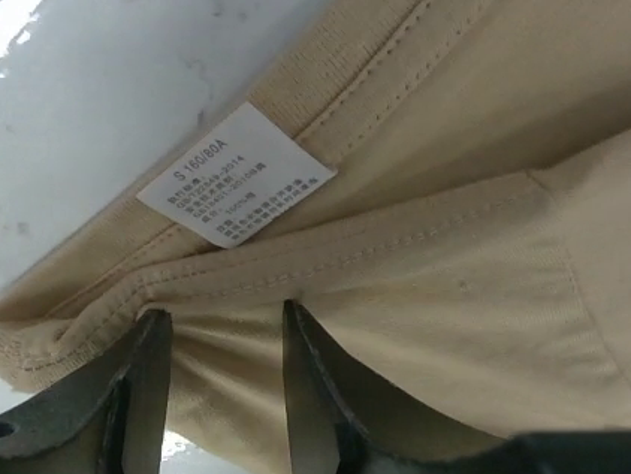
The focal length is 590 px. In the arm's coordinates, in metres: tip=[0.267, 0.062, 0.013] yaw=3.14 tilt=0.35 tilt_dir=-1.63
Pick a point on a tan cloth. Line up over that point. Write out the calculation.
Tan cloth: pixel (515, 32)
Where the gripper would land: (223, 318)
Offset right in the picture ≈ 0.059 m
Offset up in the picture ≈ 0.069 m
Picture right, in the arm's axes = (cos(yaw), sin(yaw)) = (cos(3.14), sin(3.14)) = (-1.000, 0.002)
Picture up, in the arm's axes = (-sin(yaw), cos(yaw)) = (-0.002, -1.000)
Move = offset right × picture right + offset up × picture up = 0.059 × (-1.000, 0.002) + 0.069 × (-0.002, -1.000) = (-0.059, -0.069) m
New position = tip + move = (0.267, 0.062) + (-0.059, -0.069) = (0.208, -0.007) m
Length of the move = √((-0.059)² + (-0.069)²) = 0.091 m
Lined up already (within 0.02 m)? 0.091 ≥ 0.02, so no
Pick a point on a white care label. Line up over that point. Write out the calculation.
White care label: pixel (245, 171)
Where the gripper would land: (223, 318)
Offset right in the picture ≈ 0.005 m
Offset up in the picture ≈ 0.041 m
Picture right, in the arm's axes = (cos(yaw), sin(yaw)) = (cos(3.14), sin(3.14)) = (-1.000, 0.002)
Picture up, in the arm's axes = (-sin(yaw), cos(yaw)) = (-0.002, -1.000)
Move = offset right × picture right + offset up × picture up = 0.005 × (-1.000, 0.002) + 0.041 × (-0.002, -1.000) = (-0.005, -0.041) m
New position = tip + move = (0.267, 0.062) + (-0.005, -0.041) = (0.262, 0.021) m
Length of the move = √((-0.005)² + (-0.041)²) = 0.041 m
Lined up already (within 0.02 m)? 0.041 ≥ 0.02, so no
